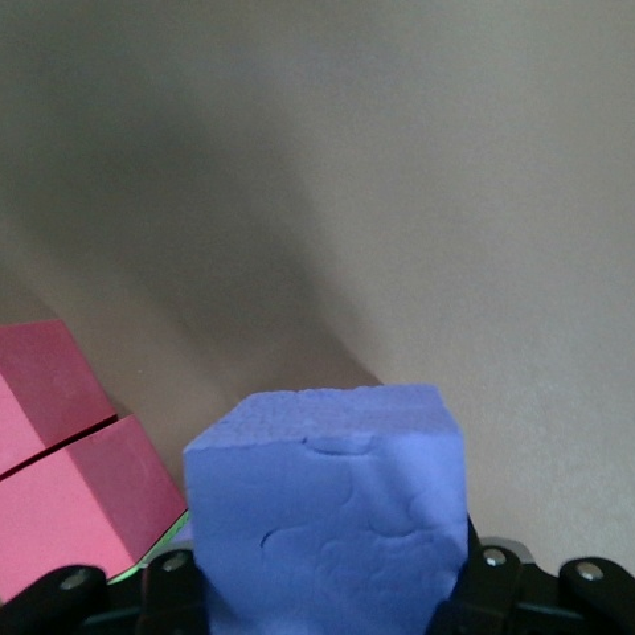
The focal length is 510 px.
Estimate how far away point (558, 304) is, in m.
0.27
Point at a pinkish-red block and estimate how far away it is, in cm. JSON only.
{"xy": [97, 502], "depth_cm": 21.9}
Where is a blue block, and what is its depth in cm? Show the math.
Location: (327, 495)
Edges: (194, 521), (466, 507)
Size in the image = sqrt((466 - 194)^2 + (521 - 507)^2) = 272 px
Real size: about 5.7 cm
Distance = focal length * real size / size in the image = 510 * 5.7 / 272 = 10.7 cm
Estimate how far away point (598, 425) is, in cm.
27.3
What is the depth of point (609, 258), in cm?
26.8
